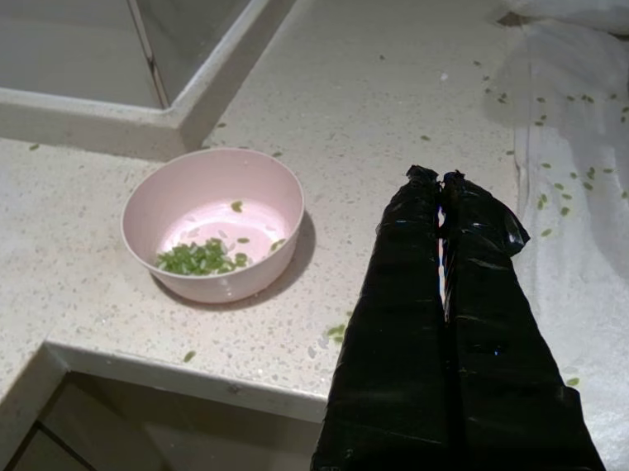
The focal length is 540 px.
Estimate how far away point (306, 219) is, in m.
0.414
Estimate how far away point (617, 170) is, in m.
0.453
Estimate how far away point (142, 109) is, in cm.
42.8
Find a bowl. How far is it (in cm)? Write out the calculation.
Position in the image: (217, 205)
Endpoints: (159, 280), (278, 161)
Size in pixels = sqrt((278 - 159)^2 + (280 - 161)^2) = 168 px
True size: about 11.8 cm
Depth = focal length * true size / size in pixels = 540 * 11.8 / 168 = 37.9 cm
